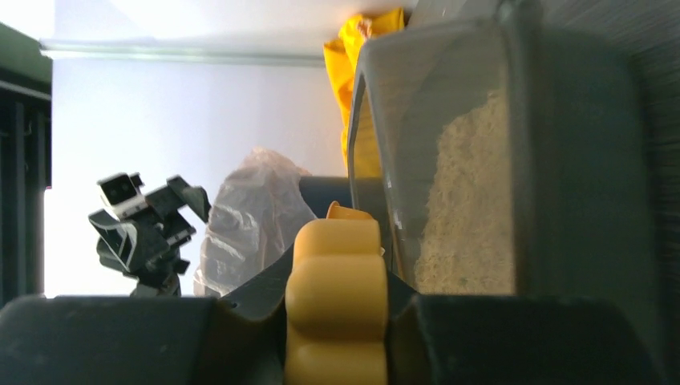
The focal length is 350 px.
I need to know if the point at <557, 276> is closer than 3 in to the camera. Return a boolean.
False
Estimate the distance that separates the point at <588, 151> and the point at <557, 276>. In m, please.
0.044 m
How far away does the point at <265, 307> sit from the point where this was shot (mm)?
73 mm
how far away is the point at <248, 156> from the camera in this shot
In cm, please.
50.4 cm
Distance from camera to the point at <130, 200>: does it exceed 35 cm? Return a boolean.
True
